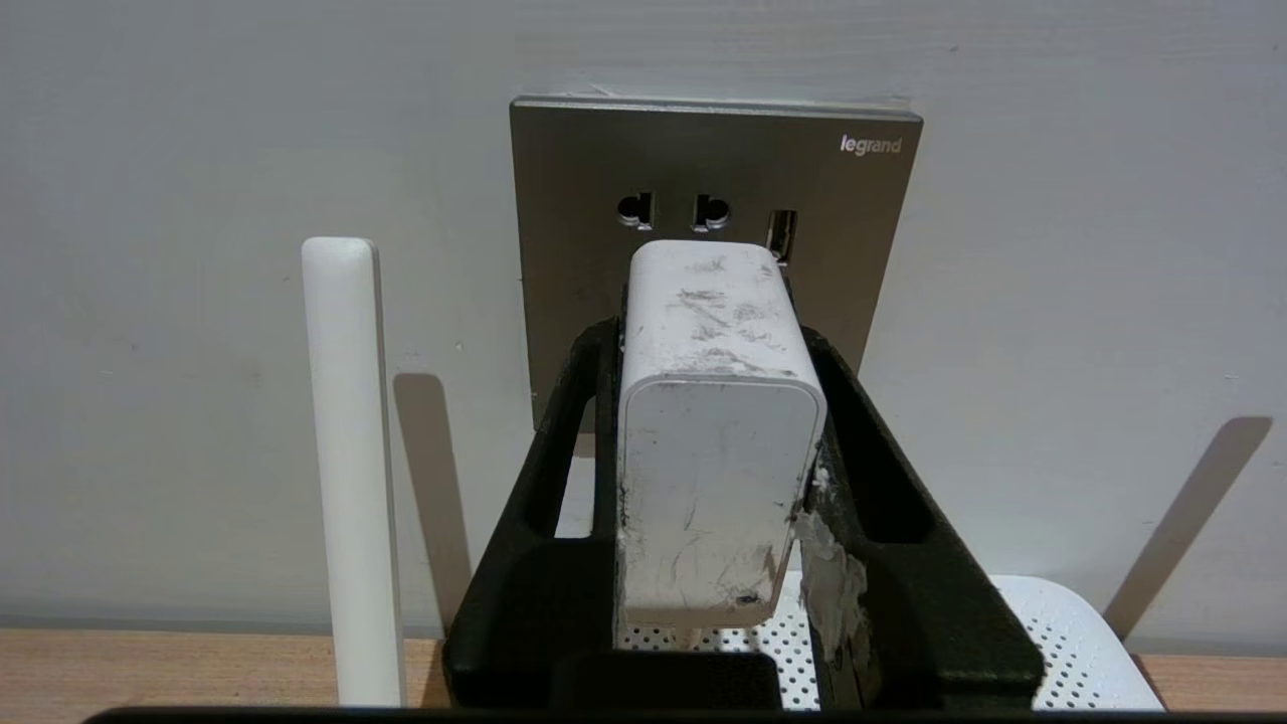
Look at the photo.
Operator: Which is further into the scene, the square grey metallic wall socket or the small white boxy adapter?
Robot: the square grey metallic wall socket
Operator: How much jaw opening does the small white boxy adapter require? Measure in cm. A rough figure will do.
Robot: ~3 centimetres
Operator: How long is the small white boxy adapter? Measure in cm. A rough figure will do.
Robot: ~7 centimetres
